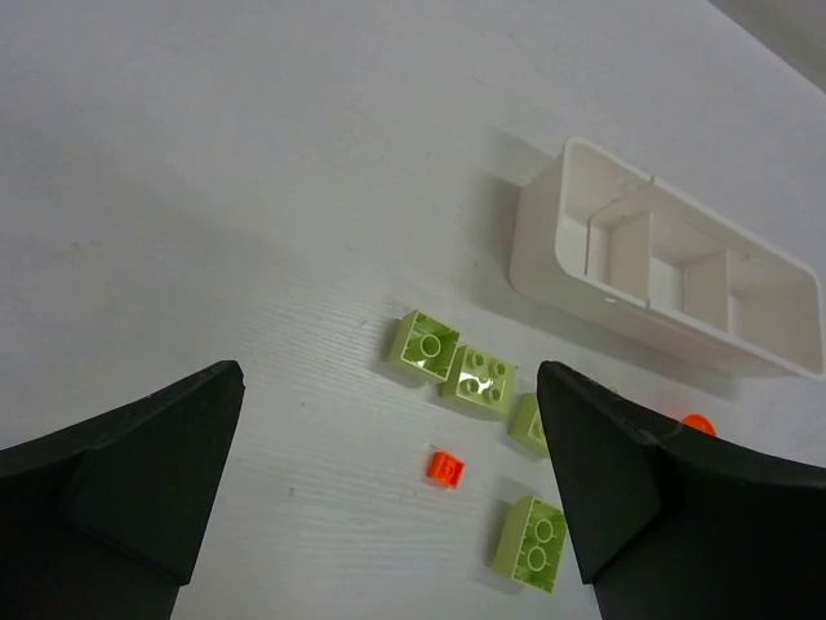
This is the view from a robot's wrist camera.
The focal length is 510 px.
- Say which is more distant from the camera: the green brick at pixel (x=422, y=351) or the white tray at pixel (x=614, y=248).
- the white tray
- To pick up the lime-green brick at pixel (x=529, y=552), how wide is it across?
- 0.035m
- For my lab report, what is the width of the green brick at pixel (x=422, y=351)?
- 0.036m
